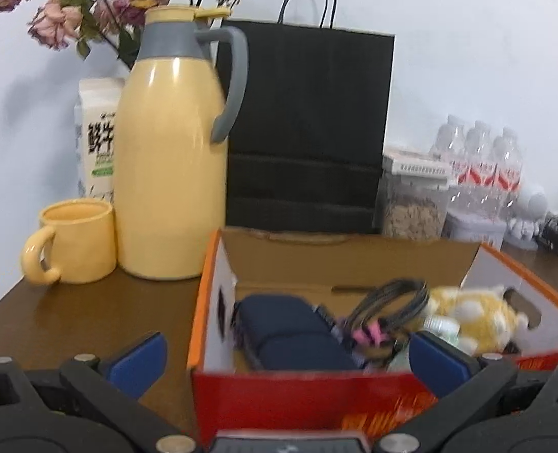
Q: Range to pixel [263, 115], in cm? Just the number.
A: 53.1
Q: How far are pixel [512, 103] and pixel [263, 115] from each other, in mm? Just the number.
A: 507
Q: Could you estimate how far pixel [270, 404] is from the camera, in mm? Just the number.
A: 197
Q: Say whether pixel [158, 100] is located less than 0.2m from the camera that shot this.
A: No.
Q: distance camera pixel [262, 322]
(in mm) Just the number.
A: 285
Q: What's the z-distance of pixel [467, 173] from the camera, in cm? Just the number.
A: 62.2
